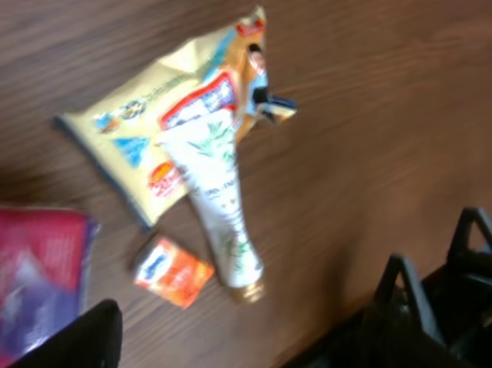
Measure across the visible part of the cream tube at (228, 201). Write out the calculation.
Physical size ≈ 17.9 cm
Edge pixels: (193, 121), (261, 274)
Size in the image = √((261 − 193)² + (274 − 121)²) = 167 px
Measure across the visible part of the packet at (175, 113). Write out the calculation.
Physical size ≈ 18.8 cm
Edge pixels: (103, 171), (264, 44)
Size in the image = √((264 − 103)² + (171 − 44)²) = 205 px
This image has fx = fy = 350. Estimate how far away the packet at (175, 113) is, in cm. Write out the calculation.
Distance = focal length × physical size / size in the image = 350 × 18.8 / 205 = 32.1 cm
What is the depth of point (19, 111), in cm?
29.8
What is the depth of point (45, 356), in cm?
6.3
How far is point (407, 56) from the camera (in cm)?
50.8
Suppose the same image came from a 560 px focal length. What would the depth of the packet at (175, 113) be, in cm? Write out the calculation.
Distance = focal length × physical size / size in the image = 560 × 18.8 / 205 = 51.4 cm
